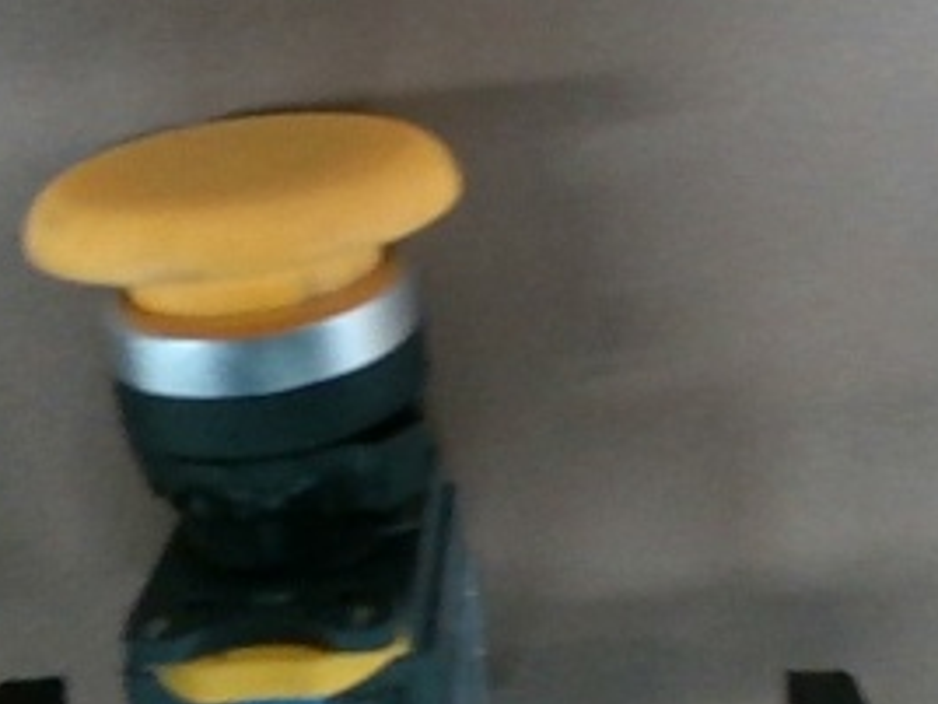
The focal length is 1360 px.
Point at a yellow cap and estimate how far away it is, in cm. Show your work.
Position in the image: (264, 211)
Endpoints: (24, 243), (459, 188)
Apparent span = √((459 - 24)² + (243 - 188)²) = 438 px
True span ≈ 4.0 cm
Depth = focal length · true span / apparent span = 1360 · 4.0 / 438 = 12.4 cm
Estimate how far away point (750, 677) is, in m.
0.16
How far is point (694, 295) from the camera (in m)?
0.15
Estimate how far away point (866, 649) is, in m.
0.16
